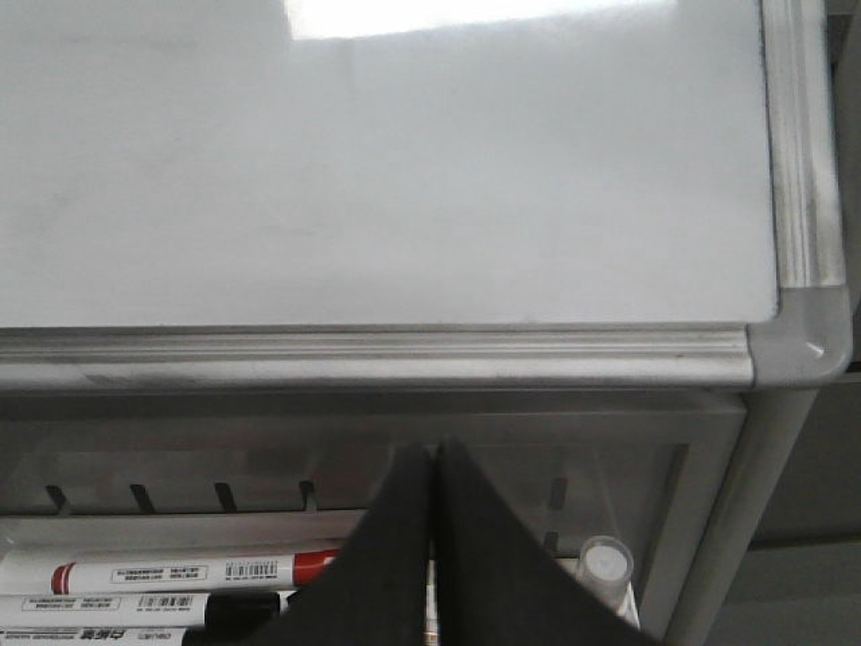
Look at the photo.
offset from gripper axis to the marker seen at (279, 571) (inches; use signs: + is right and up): (-2.8, -5.9)
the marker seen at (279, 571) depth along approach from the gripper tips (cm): 14.7
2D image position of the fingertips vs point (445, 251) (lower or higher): lower
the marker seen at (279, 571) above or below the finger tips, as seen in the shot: below
